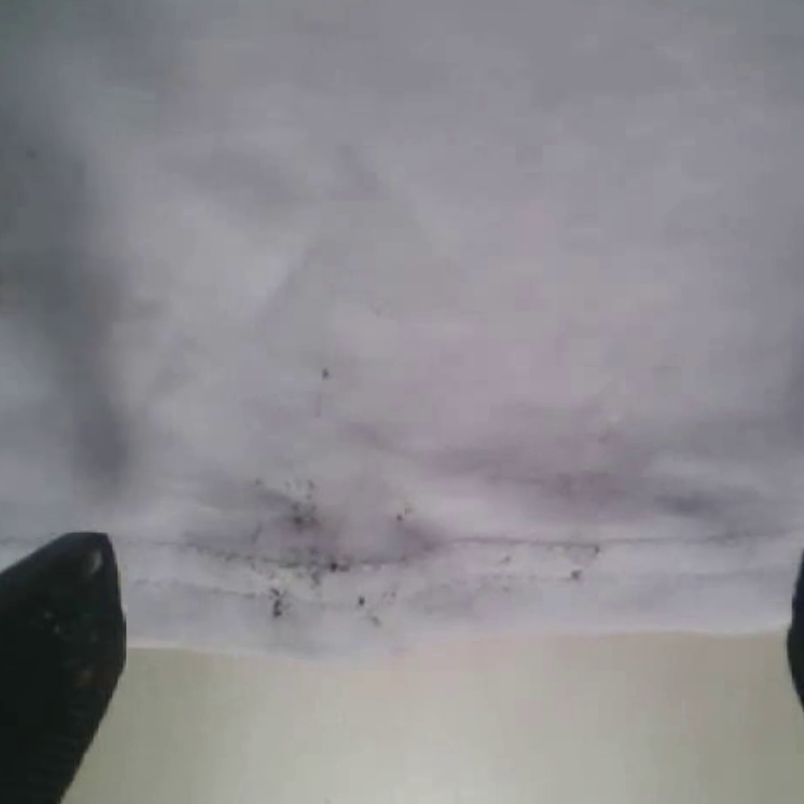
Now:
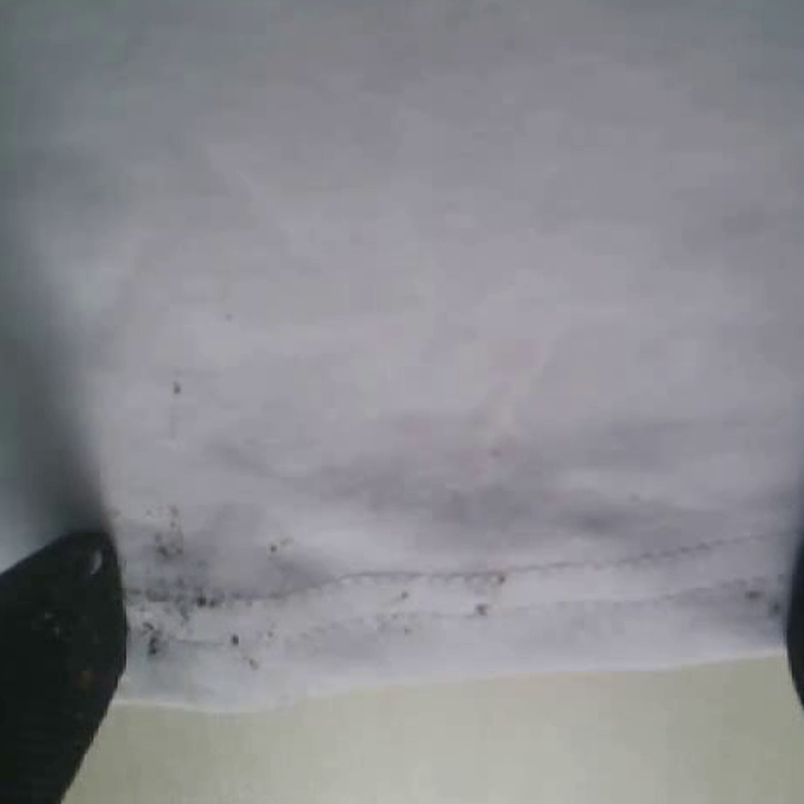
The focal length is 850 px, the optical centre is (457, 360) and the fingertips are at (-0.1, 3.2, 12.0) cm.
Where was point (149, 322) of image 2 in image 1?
[305, 312]
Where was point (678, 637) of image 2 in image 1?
[751, 607]
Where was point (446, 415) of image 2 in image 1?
[562, 404]
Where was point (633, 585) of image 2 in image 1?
[715, 560]
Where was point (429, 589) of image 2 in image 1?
[530, 555]
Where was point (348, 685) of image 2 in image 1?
[453, 638]
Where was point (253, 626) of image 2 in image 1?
[378, 588]
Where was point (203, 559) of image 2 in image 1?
[333, 528]
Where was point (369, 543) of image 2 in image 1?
[483, 514]
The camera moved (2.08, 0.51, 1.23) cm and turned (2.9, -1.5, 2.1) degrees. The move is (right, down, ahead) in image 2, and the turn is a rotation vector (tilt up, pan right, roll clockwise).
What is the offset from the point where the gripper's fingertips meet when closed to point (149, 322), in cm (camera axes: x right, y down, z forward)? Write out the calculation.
Same point in image 1: (305, 312)
Lens distortion: small
Corrected for the turn = (305, 312) rotated by (-2.9, 1.5, -2.1) degrees = (327, 360)
Disparity in x = 327 - 149 = 178 px
Pixels from centre = 327 - 457 = -130 px
Depth = (focal length * move right - pixels from centre * move ahead) / disparity = (850 * 2.08 - (-130) * 1.23) / 178 = (1768 - (-159.9)) / 178 = 1927.9 / 178 = 10.8 cm
Right of the camera = (x - centre x) * depth / focal length = (149 - 457) * 10.8 / 850 = -3.9 cm
Down from the camera = (y - centre y) * depth / focal length = (322 - 360) * 10.8 / 850 = -0.5 cm
From the fingertips = (right, down, depth) - fingertips = (-3.9, -0.5, 10.8) - (-0.1, 3.2, 12.0) = (-3.8, -3.7, -1.2) cm
Between the fingers? no
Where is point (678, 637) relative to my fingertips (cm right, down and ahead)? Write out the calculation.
Same point in image 1: (751, 607)
Lens distortion: small
Corrected for the turn = (751, 607) rotated by (-2.9, 1.5, -2.1) degrees = (791, 645)
Disparity in x = 791 - 678 = 113 px
Pixels from centre = 791 - 457 = 334 px
Depth = (focal length * move right - pixels from centre * move ahead) / disparity = (850 * 2.08 - 334 * 1.23) / 113 = (1768 - 410.82) / 113 = 1357.18 / 113 = 12.0 cm
Right of the camera = (x - centre x) * depth / focal length = (678 - 457) * 12.0 / 850 = 3.1 cm
Down from the camera = (y - centre y) * depth / focal length = (637 - 360) * 12.0 / 850 = 3.9 cm
From the fingertips = (right, down, depth) - fingertips = (3.1, 3.9, 12.0) - (-0.1, 3.2, 12.0) = (3.2, 0.7, 0.0) cm
Between the fingers? maybe
